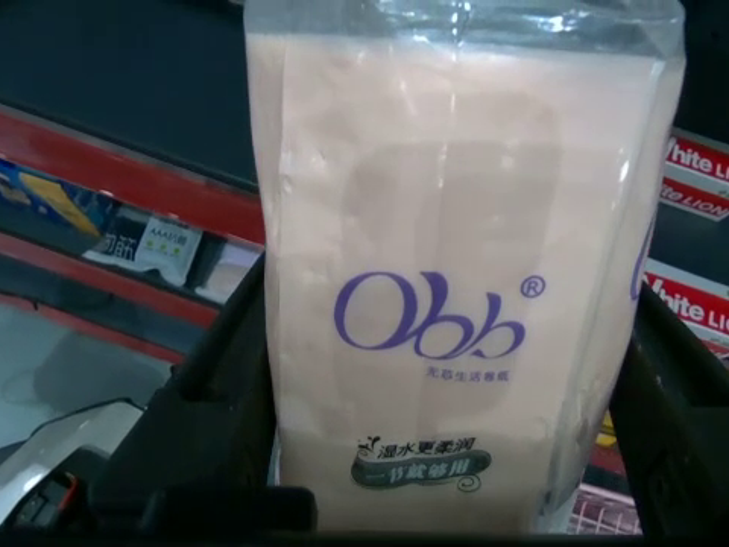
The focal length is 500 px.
Question: which one is more distant the point at (63, 263) or the point at (520, 304)
Return JSON.
Answer: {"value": "point at (63, 263)"}

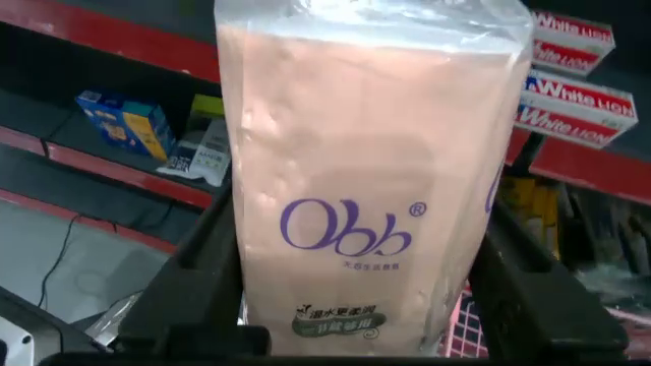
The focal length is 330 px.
Question: which one is more distant the point at (461, 210) or the point at (89, 292)
Return JSON.
Answer: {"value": "point at (89, 292)"}

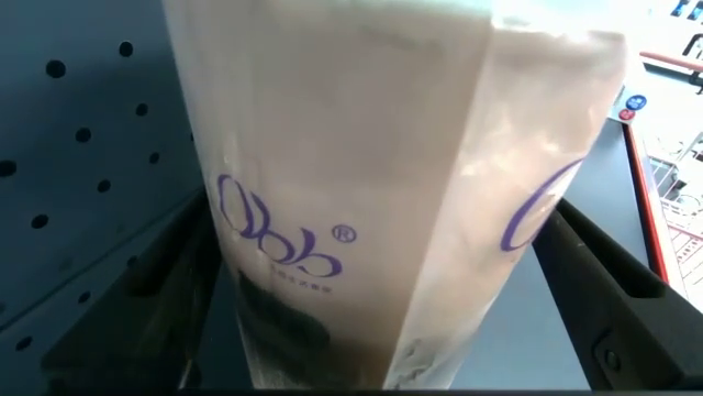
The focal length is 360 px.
Question: which one is more distant the point at (104, 120) or the point at (471, 273)
Return JSON.
Answer: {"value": "point at (104, 120)"}

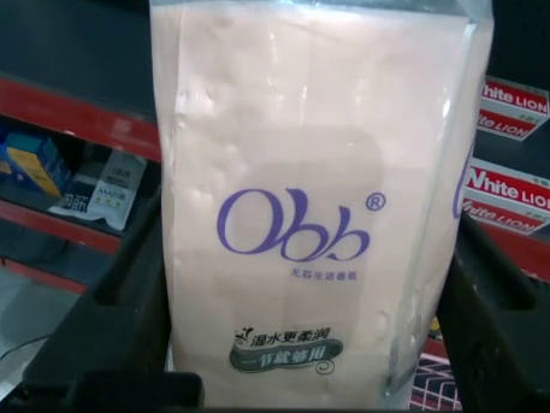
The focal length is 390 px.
Question: which one is more distant the point at (7, 334) or the point at (352, 307)
Return JSON.
Answer: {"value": "point at (7, 334)"}

